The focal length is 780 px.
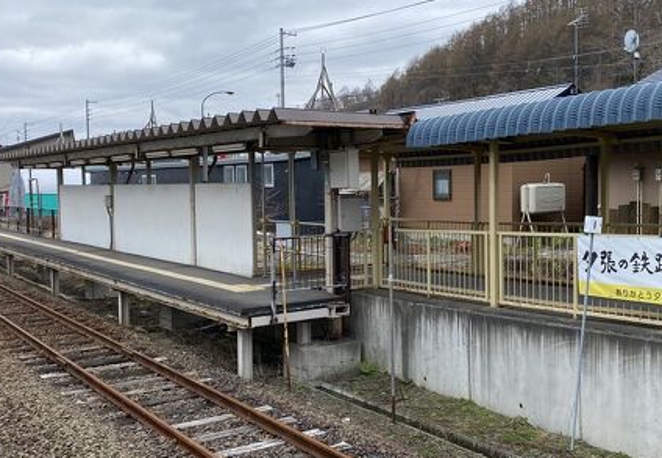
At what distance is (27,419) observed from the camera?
877 cm

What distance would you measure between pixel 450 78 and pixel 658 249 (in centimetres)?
5198

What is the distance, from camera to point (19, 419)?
8822 millimetres

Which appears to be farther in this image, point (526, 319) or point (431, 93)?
point (431, 93)

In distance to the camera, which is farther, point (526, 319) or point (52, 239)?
point (52, 239)

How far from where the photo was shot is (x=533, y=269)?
9.82 meters

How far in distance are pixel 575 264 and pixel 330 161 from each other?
14.9ft

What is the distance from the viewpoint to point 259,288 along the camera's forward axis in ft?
42.3

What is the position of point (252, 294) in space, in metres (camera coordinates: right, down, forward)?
(-1.24, 1.03, 12.19)

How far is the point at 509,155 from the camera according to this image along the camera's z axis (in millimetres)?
13349

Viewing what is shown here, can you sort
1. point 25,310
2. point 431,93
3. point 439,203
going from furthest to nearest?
point 431,93
point 439,203
point 25,310

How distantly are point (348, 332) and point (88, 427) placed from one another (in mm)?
4802

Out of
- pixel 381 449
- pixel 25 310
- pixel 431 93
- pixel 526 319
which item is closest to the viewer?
pixel 381 449

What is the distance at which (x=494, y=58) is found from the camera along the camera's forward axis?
5609 centimetres

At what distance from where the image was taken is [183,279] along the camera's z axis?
569 inches

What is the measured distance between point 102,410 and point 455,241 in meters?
5.41

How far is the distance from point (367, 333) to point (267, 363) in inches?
66.3

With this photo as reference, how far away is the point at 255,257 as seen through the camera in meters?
14.3

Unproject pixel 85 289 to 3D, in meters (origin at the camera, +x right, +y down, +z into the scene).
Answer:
(-6.37, 1.58, 20.11)

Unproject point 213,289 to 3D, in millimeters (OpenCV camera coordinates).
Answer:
(-1944, 1006, 12794)

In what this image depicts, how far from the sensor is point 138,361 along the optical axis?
37.7 ft

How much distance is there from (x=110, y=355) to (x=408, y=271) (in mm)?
4806
